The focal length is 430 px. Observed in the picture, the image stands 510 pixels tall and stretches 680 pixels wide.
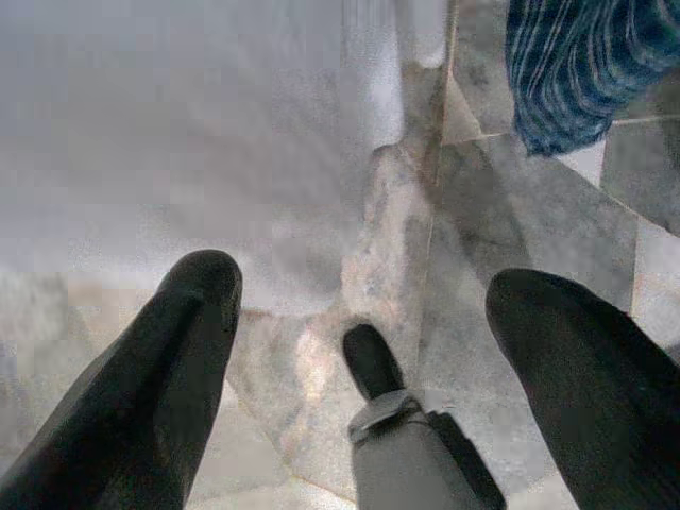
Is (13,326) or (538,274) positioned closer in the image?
(538,274)

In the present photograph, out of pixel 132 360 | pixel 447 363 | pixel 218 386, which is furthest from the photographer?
pixel 447 363

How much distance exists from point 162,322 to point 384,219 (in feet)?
1.903

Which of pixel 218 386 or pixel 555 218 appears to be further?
pixel 555 218

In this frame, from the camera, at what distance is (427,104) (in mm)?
644

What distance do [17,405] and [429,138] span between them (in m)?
0.741

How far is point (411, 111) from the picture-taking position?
0.645 metres

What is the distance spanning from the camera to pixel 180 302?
0.073 metres

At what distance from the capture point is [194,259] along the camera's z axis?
0.092 meters

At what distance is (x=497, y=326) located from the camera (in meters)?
0.100

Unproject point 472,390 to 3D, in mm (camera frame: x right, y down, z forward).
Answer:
(185, 194, 614)

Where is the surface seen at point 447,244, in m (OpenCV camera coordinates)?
(0.153, -0.014, 0.630)

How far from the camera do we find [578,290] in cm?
8.0

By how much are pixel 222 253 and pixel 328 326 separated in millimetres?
545

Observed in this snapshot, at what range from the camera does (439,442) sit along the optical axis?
0.291 metres

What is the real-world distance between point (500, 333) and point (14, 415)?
0.800 meters

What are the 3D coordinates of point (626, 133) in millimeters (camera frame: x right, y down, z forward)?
(414, -178, 624)

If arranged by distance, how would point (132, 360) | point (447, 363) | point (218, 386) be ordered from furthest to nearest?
point (447, 363)
point (218, 386)
point (132, 360)

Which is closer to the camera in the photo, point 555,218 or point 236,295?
point 236,295

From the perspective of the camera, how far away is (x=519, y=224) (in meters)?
0.625

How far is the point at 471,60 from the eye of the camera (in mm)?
644

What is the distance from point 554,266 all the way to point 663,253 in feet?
0.509

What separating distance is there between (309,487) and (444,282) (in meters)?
0.356
